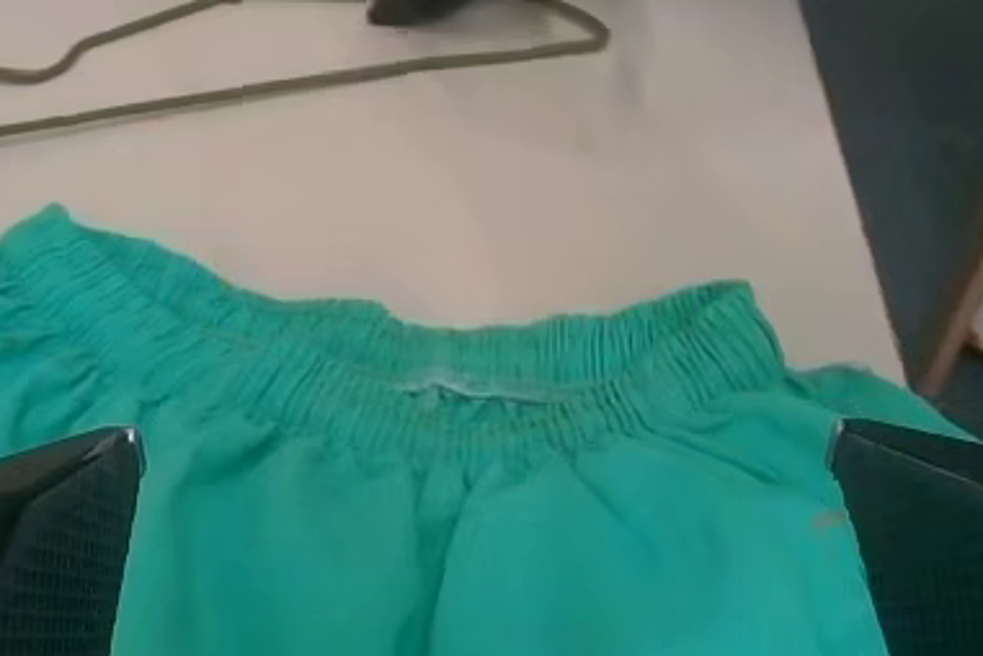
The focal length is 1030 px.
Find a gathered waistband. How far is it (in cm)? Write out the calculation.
Pixel: (347, 373)
Opposite edges: (48, 313), (759, 389)
Size in pixels = √((759 − 48)² + (389 − 313)²) = 715 px
Actual size ≈ 18.5 cm
Distance from the camera = focal length × actual size ÷ size in pixels = 1030 × 18.5 ÷ 715 = 26.7 cm
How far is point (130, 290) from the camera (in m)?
0.28
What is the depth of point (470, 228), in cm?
31.8
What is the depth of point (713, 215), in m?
0.32
